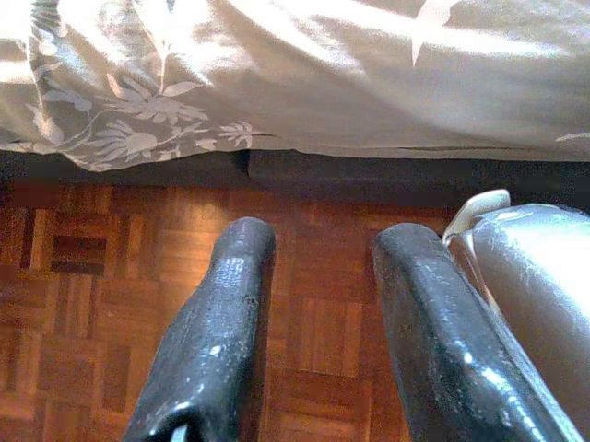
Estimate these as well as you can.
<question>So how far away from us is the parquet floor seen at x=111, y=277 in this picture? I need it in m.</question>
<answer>0.801m</answer>
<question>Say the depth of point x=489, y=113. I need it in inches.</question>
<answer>12.1in</answer>
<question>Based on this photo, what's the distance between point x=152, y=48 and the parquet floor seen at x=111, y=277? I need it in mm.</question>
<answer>634mm</answer>
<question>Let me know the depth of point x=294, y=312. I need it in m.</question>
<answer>0.699m</answer>
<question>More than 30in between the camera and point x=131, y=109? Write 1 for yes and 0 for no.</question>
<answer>0</answer>
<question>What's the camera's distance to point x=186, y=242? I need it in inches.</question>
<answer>30.1in</answer>
